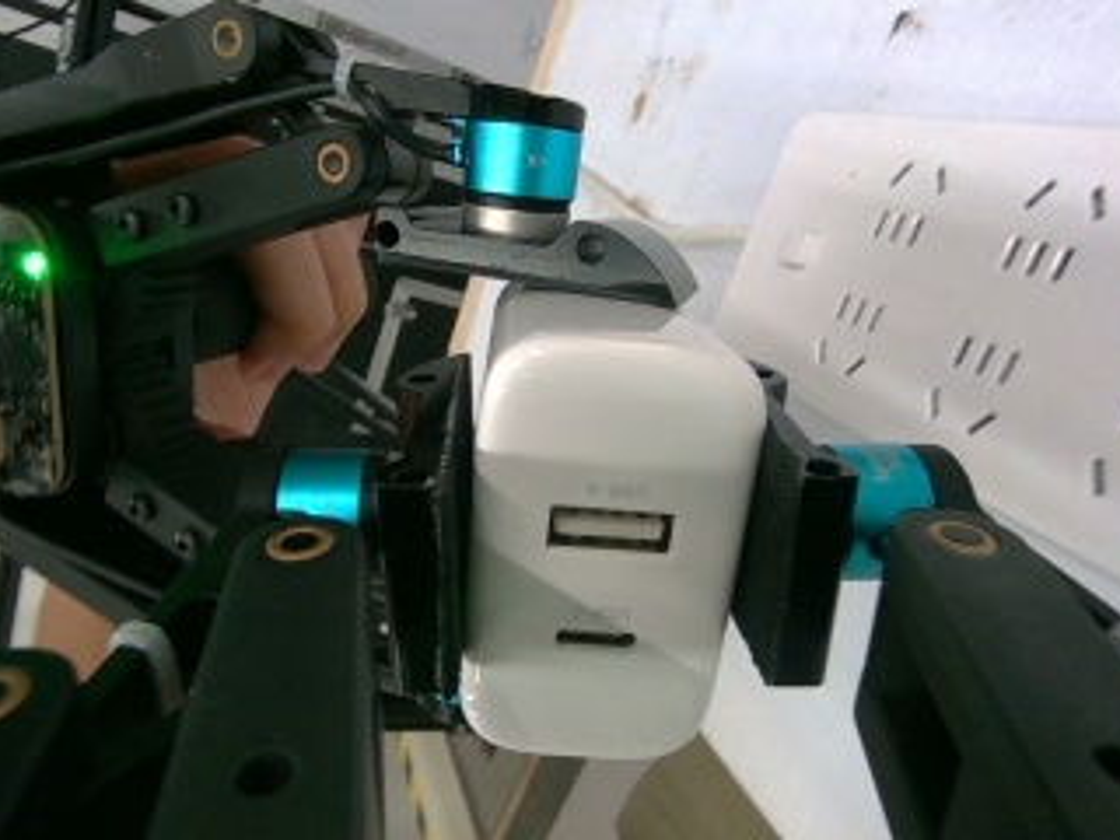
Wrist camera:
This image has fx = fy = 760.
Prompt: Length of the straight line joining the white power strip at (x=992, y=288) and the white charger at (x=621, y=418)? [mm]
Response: 151

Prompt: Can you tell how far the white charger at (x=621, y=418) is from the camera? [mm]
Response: 81

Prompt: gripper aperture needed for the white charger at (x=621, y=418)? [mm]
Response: 30

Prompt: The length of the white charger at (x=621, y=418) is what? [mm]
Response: 56

